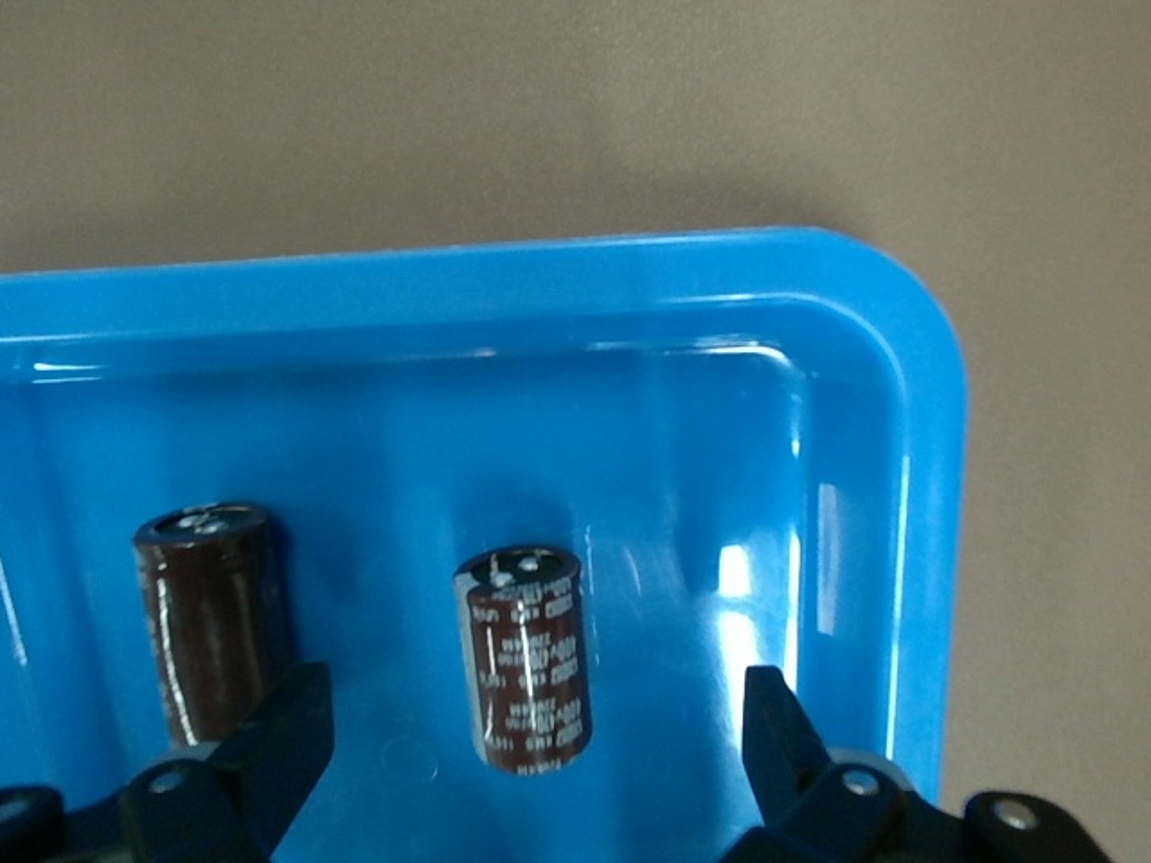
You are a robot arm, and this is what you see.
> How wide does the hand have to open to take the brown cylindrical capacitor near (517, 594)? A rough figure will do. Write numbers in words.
Three centimetres
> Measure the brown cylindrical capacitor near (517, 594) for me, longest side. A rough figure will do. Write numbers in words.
Five centimetres
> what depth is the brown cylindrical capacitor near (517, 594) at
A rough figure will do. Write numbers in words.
Fifteen centimetres
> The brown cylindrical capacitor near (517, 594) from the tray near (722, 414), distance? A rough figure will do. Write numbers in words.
Six centimetres
